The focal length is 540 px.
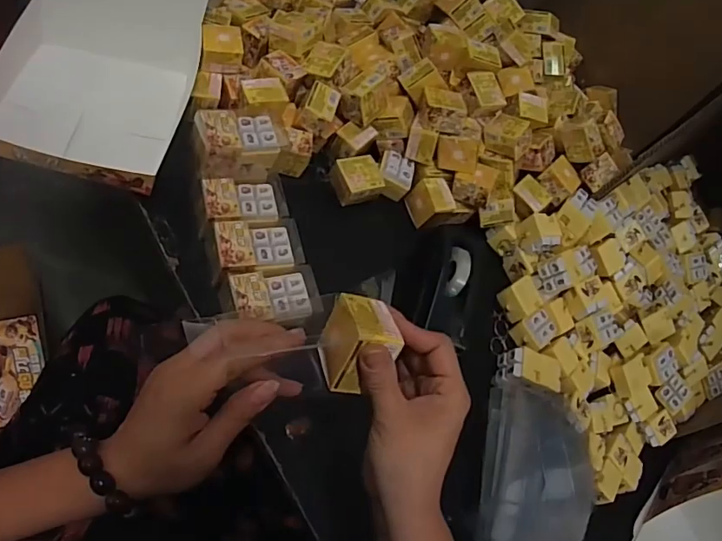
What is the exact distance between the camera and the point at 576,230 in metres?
0.672

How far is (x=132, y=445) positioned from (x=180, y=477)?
0.035 m

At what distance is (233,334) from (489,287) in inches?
16.86

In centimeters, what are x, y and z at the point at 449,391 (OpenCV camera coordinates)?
(6.0, 7.9, 34.6)

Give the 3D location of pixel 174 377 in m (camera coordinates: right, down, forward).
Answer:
(-0.106, 0.062, 0.290)

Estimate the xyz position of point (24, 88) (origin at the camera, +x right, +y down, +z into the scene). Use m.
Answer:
(-0.372, -0.214, 0.495)

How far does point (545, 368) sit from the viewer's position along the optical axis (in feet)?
2.038

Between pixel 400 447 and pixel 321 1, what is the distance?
56.3cm

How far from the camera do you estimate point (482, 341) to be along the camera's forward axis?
0.632 m

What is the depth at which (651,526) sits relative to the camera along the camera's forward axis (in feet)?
2.042

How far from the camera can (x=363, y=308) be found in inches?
13.92

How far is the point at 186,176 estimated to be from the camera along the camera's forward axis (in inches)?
20.71

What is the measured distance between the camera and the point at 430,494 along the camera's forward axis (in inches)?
13.16

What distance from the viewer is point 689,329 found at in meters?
0.647

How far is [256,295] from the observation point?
0.482 m
